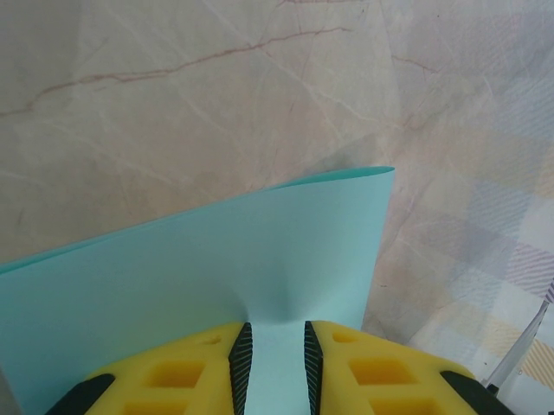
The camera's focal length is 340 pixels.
- From where this photo was taken, how far away is point column 25, row 162? No need to be exact. Spell it out.
- Five centimetres
- Could you check if the paper at pixel column 216, row 259 is closer to the camera than 5.9 centimetres?
- No
- what's the gap in depth from point column 161, row 253 to point column 427, row 118
No need to be exact. Spell it out.
- Five centimetres
- dist the paper at pixel column 216, row 259 to point column 417, row 282? No need to be exact. Spell it out.
- Twelve centimetres
